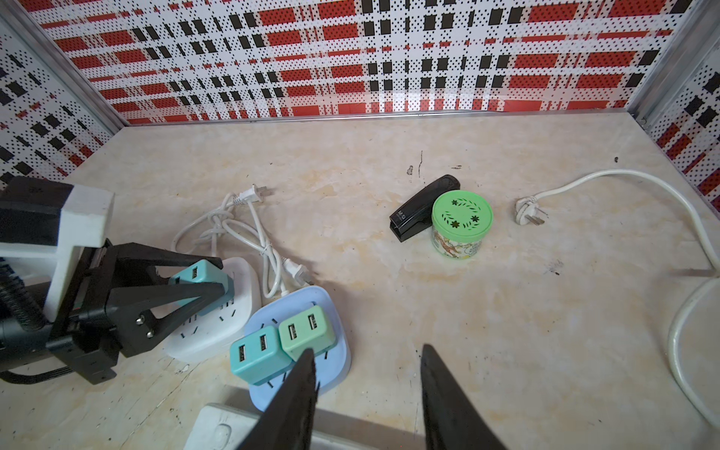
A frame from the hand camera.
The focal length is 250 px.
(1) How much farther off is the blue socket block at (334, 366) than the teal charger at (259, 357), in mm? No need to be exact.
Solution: Along the optical axis, the blue socket block at (334, 366) lies beyond the teal charger at (259, 357) by 33 millimeters.
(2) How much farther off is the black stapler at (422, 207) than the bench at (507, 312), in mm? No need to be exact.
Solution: Along the optical axis, the black stapler at (422, 207) lies beyond the bench at (507, 312) by 47 millimeters.
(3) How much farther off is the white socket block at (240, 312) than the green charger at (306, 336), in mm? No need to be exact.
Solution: Along the optical axis, the white socket block at (240, 312) lies beyond the green charger at (306, 336) by 69 millimeters.
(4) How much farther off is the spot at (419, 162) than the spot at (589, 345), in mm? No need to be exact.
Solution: Along the optical axis, the spot at (419, 162) lies beyond the spot at (589, 345) by 188 millimeters.
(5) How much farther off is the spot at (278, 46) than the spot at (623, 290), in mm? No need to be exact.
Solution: Along the optical axis, the spot at (278, 46) lies beyond the spot at (623, 290) by 239 millimeters.
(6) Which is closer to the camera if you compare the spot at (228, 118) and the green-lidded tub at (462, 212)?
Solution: Between the spot at (228, 118) and the green-lidded tub at (462, 212), the one closer to the camera is the green-lidded tub at (462, 212).
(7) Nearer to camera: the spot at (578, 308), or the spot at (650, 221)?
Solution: Of the spot at (578, 308) and the spot at (650, 221), the one in front from the camera's view is the spot at (578, 308).
